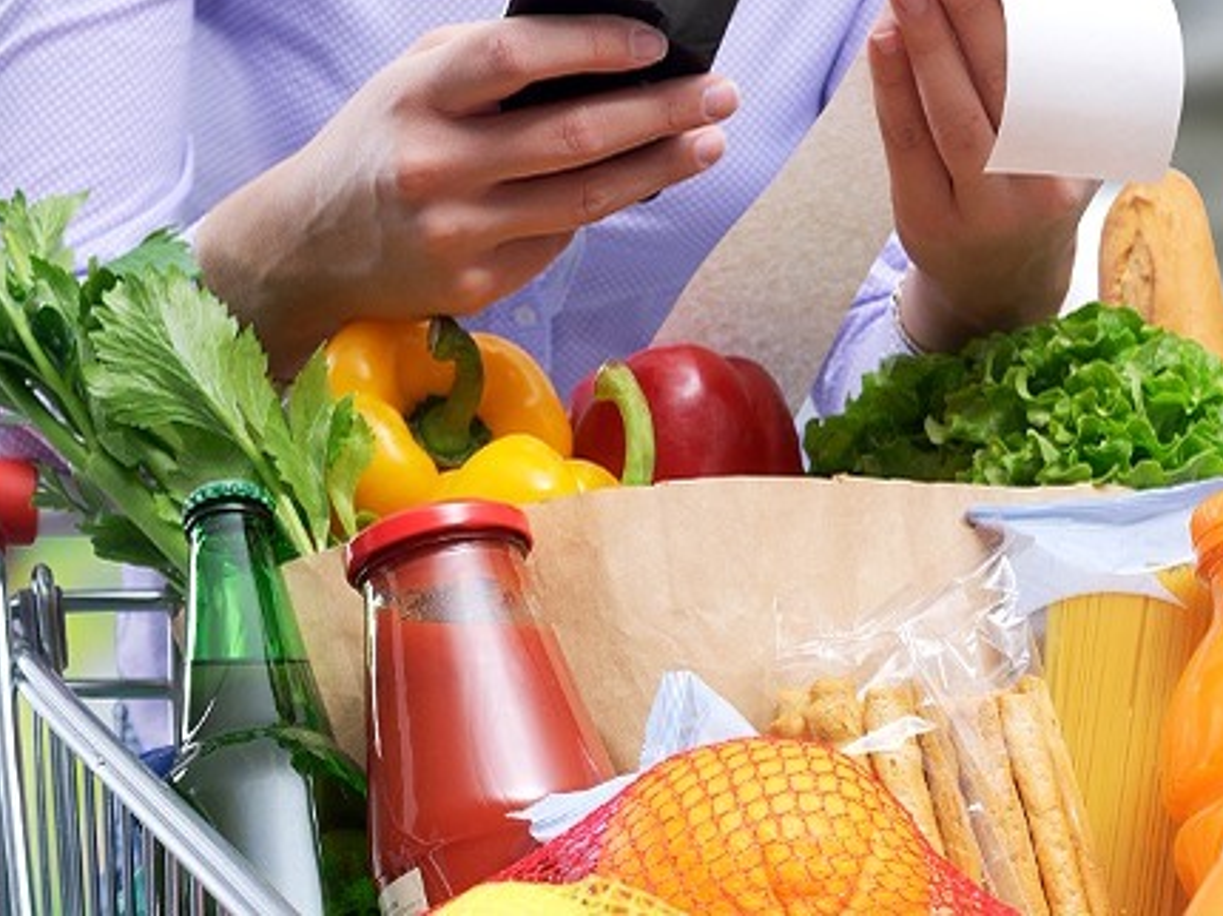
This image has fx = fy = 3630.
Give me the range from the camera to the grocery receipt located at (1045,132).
Maybe 114.3 cm.
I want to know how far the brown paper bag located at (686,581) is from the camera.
108.7 cm or so.
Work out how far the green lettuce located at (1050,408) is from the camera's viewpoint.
Maybe 117.9 cm.
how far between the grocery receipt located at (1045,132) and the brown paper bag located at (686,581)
Around 18.6 cm.
